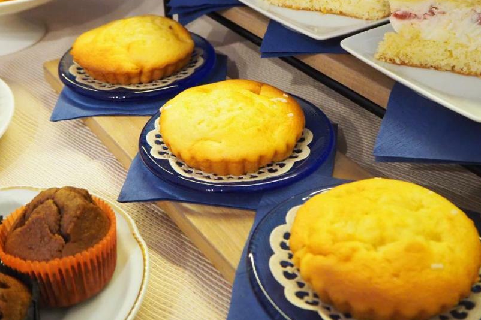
For the blue paper napkin at (168, 191) versus the yellow round muffin at (386, 251), closer to the camera is the yellow round muffin.
Of point (210, 126) and point (29, 37), the camera is closer to point (210, 126).
The estimated depth of point (220, 178) from the camera is 69.4 centimeters.
